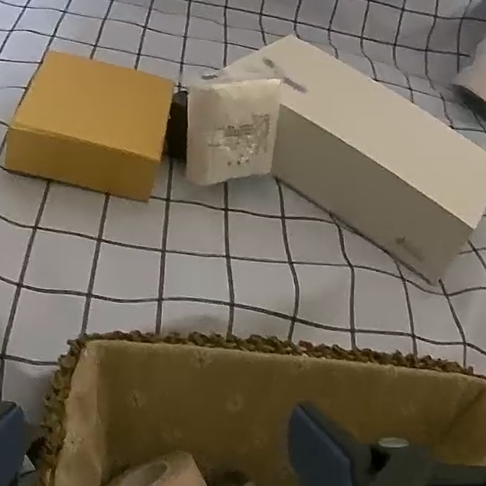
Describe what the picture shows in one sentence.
A yellow box, a small white packet and a long white box sit on a white cloth with a dark grid pattern, behind a fabric-lined basket with a woven rim, with gripper fingers visible at the bottom.
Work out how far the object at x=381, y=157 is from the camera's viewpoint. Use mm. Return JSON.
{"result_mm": 305}
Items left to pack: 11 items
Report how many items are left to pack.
11 items
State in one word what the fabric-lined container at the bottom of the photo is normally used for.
Storage
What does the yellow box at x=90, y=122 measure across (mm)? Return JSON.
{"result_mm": 83}
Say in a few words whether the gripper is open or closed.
It is open.
